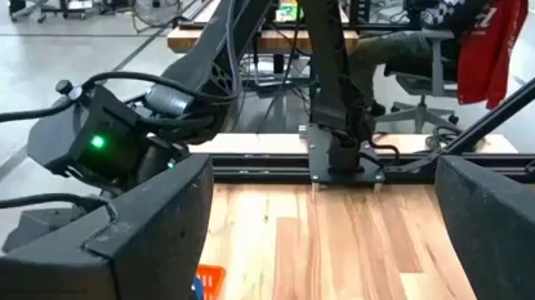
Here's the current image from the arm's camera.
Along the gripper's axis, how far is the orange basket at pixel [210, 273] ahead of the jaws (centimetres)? ~29.0 cm
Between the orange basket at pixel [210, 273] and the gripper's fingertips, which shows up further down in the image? the orange basket at pixel [210, 273]
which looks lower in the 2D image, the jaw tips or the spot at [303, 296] the spot at [303, 296]
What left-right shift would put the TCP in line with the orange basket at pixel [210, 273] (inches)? left: 4.0 in
